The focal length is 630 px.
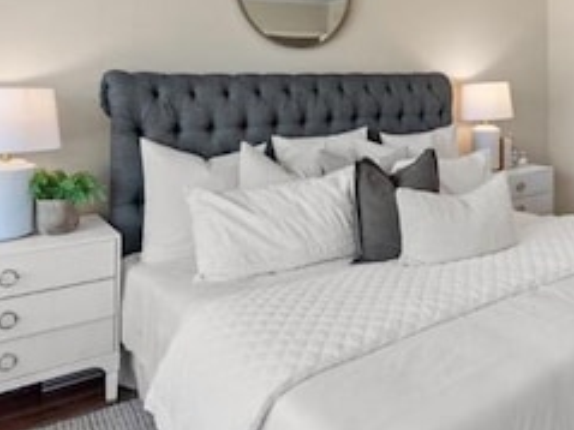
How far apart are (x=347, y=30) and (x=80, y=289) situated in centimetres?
208

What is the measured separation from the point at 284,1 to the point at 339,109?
0.70 meters

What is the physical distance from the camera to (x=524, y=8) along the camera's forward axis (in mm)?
4459

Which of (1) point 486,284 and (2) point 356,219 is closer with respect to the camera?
(1) point 486,284

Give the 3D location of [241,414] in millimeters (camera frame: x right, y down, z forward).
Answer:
(-86, 472, 1684)

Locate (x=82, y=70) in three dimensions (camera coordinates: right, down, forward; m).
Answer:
(-0.92, -0.70, 3.14)

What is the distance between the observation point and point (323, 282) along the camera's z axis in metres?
2.26

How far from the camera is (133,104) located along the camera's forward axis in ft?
10.0

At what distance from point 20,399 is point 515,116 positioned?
139 inches

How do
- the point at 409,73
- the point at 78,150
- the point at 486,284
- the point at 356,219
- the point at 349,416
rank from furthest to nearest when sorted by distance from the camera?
the point at 409,73
the point at 78,150
the point at 356,219
the point at 486,284
the point at 349,416

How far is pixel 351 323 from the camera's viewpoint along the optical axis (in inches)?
74.4

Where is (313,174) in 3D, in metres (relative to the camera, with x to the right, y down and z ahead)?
(0.15, -0.21, 3.05)

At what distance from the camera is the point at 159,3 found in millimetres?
3238

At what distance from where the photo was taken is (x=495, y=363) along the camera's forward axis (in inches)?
65.3

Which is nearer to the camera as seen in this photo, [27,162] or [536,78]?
[27,162]

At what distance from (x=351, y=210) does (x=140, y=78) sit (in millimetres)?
1205

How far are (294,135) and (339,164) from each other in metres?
0.44

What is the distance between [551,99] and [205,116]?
2969 mm

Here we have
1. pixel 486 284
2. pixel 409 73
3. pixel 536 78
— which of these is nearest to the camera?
pixel 486 284

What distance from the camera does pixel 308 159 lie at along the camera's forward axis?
3.11 metres

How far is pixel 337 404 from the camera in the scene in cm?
155

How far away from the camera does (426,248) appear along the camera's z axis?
245 centimetres

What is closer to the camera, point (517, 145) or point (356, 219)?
point (356, 219)
